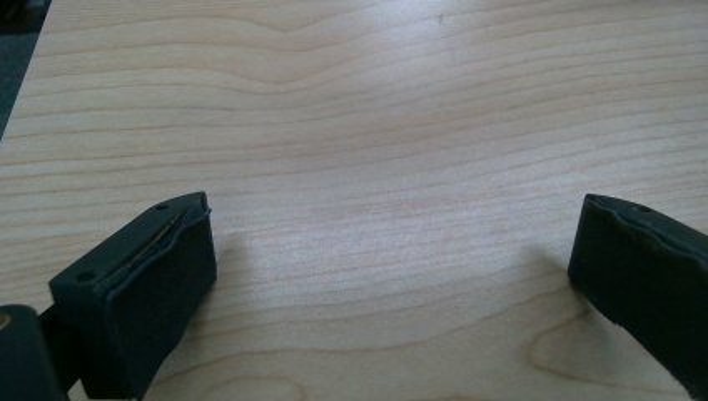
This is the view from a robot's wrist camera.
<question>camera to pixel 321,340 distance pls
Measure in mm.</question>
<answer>approximately 90 mm</answer>
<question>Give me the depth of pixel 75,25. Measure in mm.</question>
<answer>approximately 137 mm</answer>
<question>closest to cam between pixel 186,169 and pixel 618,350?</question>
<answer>pixel 618,350</answer>
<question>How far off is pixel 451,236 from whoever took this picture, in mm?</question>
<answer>approximately 102 mm</answer>
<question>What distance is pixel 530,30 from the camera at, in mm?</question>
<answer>approximately 135 mm</answer>
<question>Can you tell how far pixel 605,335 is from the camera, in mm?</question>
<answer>approximately 90 mm</answer>
